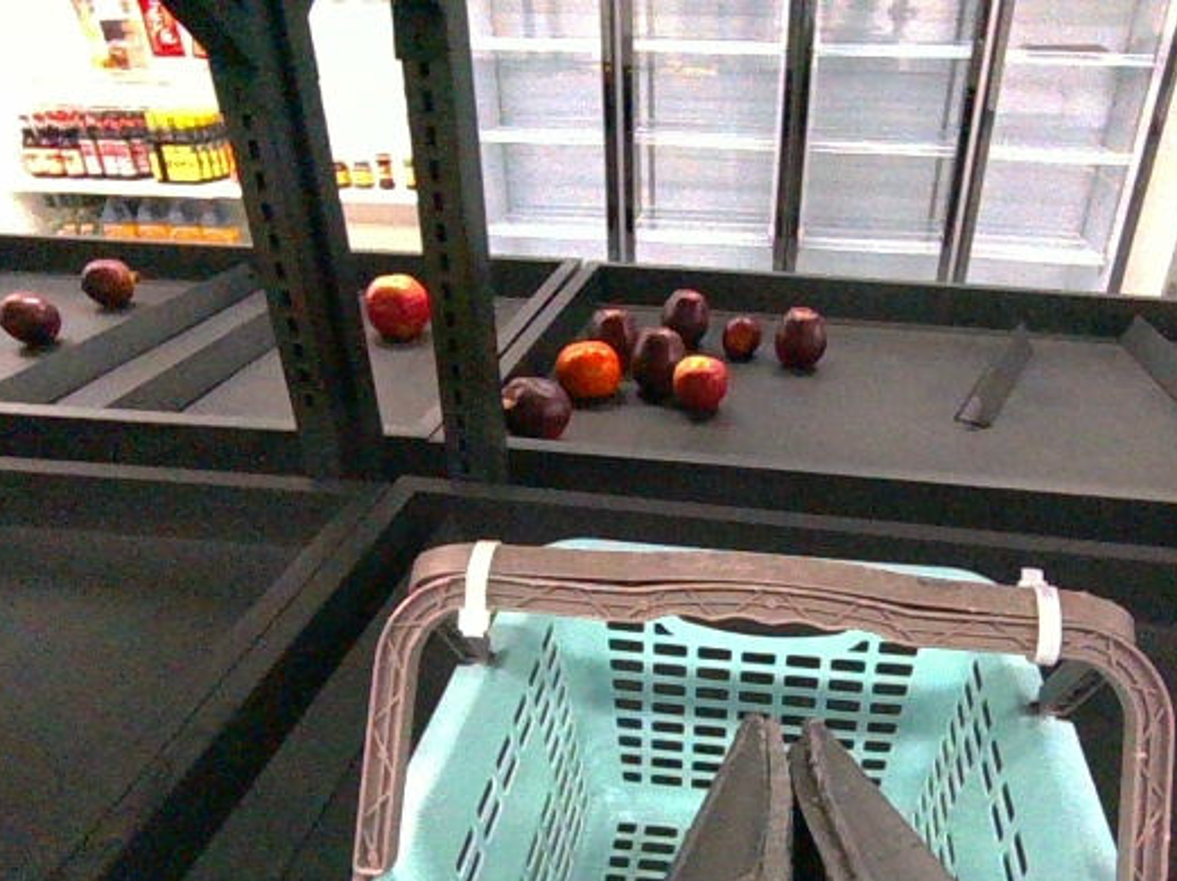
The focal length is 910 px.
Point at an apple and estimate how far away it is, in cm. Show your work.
Pixel: (703, 378)
Endpoints: (700, 355), (700, 412)
Size in pixels = 412 - 355 = 57 px
Real size ~ 7.4 cm
Distance = focal length * real size / size in pixels = 910 * 7.4 / 57 = 118.1 cm
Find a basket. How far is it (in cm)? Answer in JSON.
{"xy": [532, 825], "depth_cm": 48.1}
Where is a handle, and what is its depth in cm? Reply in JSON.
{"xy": [913, 611], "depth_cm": 31.4}
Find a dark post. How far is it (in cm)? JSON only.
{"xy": [457, 260], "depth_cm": 75.5}
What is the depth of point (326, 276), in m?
0.822
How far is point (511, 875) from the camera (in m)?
0.447
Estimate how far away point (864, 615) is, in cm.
31.5
